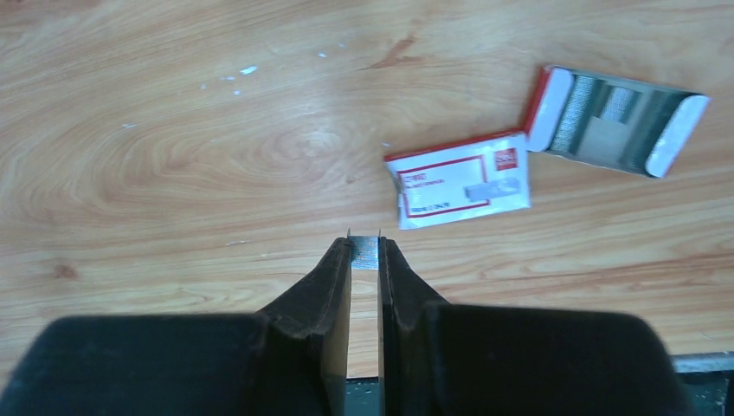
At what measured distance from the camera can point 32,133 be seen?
0.214 m

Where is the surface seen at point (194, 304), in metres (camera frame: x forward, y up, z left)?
(0.252, -0.067, 0.115)

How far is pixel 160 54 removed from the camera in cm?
18.8

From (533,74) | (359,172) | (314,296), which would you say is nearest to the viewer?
(314,296)

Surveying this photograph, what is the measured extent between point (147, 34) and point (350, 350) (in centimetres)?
22.0

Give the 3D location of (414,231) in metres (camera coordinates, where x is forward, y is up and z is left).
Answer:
(0.212, -0.015, -0.029)

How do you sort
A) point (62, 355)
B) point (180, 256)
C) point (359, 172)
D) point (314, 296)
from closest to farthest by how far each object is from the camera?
point (62, 355) < point (314, 296) < point (359, 172) < point (180, 256)

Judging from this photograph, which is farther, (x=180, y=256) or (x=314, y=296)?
(x=180, y=256)

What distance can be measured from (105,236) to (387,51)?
0.210m

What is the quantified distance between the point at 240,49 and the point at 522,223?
6.77 inches

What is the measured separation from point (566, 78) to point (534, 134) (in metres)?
0.027

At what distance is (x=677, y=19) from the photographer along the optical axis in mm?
157

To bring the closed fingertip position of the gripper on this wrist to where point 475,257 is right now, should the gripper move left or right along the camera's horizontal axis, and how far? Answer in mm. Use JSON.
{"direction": "right", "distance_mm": 71}

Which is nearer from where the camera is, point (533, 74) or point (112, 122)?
point (533, 74)

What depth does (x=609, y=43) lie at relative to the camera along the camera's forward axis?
0.537 ft

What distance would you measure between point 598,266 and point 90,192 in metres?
0.303

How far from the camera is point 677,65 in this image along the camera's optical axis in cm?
16.4

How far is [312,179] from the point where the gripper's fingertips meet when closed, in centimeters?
6.9

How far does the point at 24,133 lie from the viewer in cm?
21.4

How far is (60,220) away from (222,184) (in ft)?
0.389

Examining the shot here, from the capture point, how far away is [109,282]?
0.829 ft

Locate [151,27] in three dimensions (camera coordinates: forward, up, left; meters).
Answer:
(0.183, 0.089, 0.105)

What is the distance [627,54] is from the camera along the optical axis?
6.48 inches

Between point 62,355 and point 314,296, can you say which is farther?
point 314,296

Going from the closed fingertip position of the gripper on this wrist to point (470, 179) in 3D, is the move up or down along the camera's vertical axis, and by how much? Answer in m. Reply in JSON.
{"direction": "up", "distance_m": 0.031}

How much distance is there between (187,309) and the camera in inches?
10.03

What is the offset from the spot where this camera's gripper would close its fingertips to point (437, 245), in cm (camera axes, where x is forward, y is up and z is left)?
(6.4, -0.5, -4.9)
